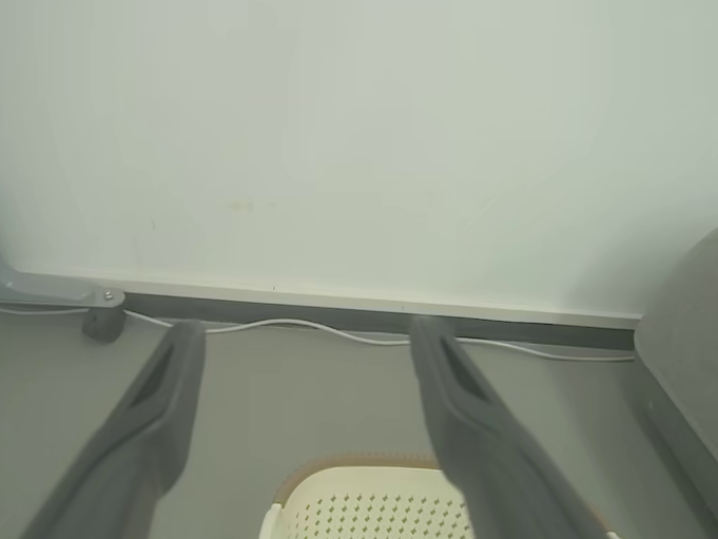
Please give distance of the surface at (x=228, y=189) from the surface at (x=239, y=194). No need to be exact. 2 cm
Quick one: depth of the surface at (x=615, y=347)? No need to be exact. 90 cm
Estimate how far from the lens the surface at (x=315, y=418) is. No need to be exact. 69 cm
How far apart are the surface at (x=315, y=418) and the surface at (x=444, y=235) in real space, point to point? No need to be exact. 32 cm
Measure the surface at (x=107, y=288) to the surface at (x=615, y=347), straight line. No need to be exact. 85 cm
What depth would a depth sensor at the camera report for the surface at (x=444, y=235)? No need to be exact. 77 cm
